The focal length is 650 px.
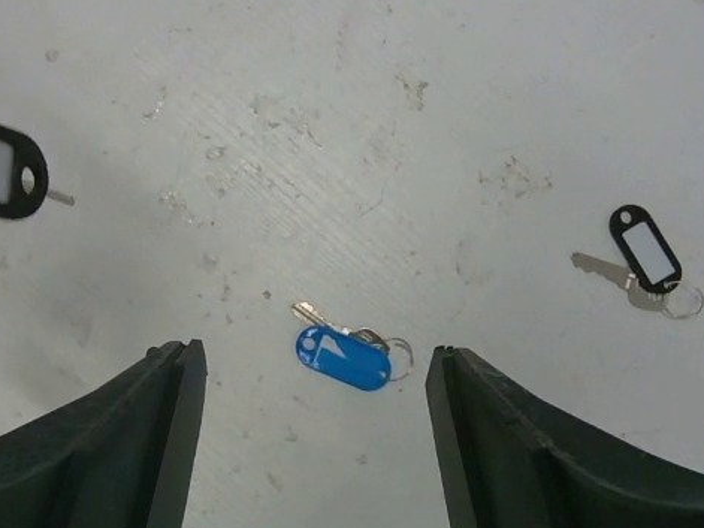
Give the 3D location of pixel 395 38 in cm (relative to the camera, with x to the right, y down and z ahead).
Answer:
(2.2, -11.6, 33.6)

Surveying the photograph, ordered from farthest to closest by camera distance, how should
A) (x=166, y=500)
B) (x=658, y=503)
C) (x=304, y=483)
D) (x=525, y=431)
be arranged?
1. (x=304, y=483)
2. (x=166, y=500)
3. (x=525, y=431)
4. (x=658, y=503)

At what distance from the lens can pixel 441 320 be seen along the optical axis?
12.88 inches

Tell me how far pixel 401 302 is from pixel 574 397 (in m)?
0.099

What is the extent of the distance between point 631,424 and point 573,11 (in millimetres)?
213

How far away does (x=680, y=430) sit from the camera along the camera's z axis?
0.329 m

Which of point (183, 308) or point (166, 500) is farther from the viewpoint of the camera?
point (183, 308)

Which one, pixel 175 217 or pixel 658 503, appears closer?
pixel 658 503

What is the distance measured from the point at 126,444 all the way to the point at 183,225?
9.62 inches

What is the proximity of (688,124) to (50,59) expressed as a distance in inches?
13.00

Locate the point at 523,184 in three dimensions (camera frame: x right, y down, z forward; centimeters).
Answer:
(8.7, -4.0, 33.3)

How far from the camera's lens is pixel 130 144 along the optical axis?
32.7cm

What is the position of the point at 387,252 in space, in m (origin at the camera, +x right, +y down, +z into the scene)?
(0.018, -0.006, 0.328)

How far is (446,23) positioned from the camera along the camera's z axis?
33.7 cm

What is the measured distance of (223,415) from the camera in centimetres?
32.0

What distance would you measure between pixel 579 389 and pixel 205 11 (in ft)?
0.887

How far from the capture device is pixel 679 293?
13.09 inches

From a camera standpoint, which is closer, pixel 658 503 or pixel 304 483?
pixel 658 503

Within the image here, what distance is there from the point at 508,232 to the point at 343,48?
4.98 inches

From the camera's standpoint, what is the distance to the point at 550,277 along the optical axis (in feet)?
1.085

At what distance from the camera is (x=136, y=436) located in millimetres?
97

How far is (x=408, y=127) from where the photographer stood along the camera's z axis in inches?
13.11

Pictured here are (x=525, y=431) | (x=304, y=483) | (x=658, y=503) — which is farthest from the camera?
(x=304, y=483)
